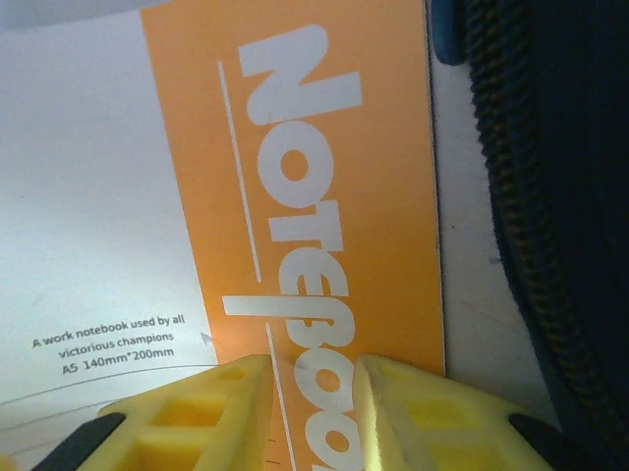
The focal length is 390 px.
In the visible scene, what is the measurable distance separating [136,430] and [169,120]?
0.069m

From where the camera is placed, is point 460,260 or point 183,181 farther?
point 183,181

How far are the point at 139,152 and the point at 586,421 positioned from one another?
0.365 feet

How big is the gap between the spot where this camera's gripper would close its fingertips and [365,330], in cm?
1.8

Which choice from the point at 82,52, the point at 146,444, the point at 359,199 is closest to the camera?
the point at 146,444

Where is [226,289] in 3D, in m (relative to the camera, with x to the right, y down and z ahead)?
(-0.023, 0.015, 0.103)

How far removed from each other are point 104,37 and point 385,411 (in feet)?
0.353

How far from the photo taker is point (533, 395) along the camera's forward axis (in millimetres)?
73

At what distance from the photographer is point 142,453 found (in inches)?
2.33

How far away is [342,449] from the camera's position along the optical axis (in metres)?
0.102

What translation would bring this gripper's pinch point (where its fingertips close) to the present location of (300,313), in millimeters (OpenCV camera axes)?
(-4, -15, 1)

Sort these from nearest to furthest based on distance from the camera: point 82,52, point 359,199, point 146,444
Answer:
point 146,444
point 359,199
point 82,52

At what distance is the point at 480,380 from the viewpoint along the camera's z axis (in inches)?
3.06

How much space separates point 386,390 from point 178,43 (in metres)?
0.087

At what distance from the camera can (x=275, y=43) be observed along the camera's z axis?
0.255ft

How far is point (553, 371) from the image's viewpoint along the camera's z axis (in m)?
0.062

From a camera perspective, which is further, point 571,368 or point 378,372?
point 378,372

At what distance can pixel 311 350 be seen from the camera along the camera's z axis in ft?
0.316

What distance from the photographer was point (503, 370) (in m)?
0.074

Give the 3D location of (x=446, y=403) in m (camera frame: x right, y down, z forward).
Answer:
(0.025, 0.031, 0.071)

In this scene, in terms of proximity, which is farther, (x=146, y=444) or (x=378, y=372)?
(x=378, y=372)

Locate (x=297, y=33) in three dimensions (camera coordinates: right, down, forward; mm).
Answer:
(-3, -40, 75)

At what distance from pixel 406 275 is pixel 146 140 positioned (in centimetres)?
7.3

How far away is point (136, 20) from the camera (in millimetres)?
91

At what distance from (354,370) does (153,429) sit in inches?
1.89

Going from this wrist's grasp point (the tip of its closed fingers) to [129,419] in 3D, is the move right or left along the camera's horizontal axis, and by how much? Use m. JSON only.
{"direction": "left", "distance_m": 0.031}

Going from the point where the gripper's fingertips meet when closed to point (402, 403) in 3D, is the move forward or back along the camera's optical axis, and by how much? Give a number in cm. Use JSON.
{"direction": "back", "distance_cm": 2.5}
